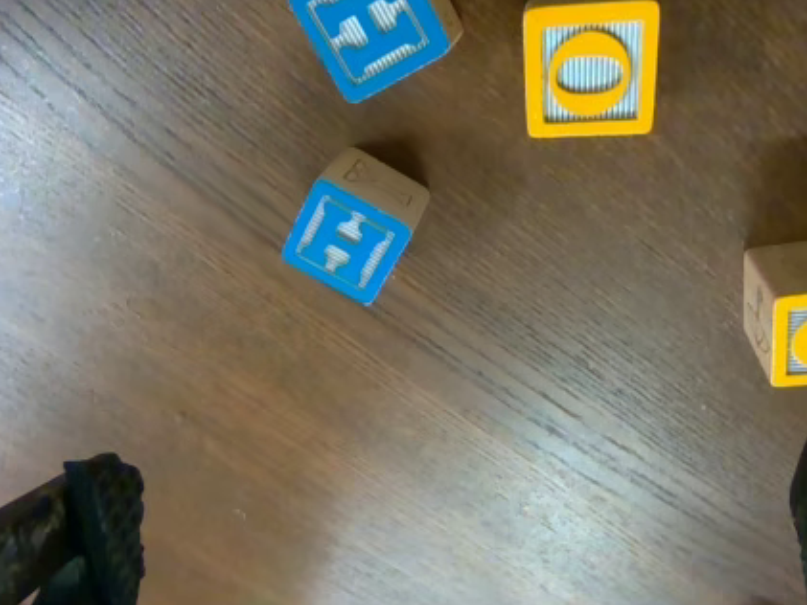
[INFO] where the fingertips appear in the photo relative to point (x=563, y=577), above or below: above
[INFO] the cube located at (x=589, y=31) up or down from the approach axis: up
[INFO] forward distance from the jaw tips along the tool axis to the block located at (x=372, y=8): 85 mm
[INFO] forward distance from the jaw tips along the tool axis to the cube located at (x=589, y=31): 79 mm
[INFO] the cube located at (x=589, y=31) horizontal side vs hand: right
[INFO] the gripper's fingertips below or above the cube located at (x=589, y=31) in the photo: below
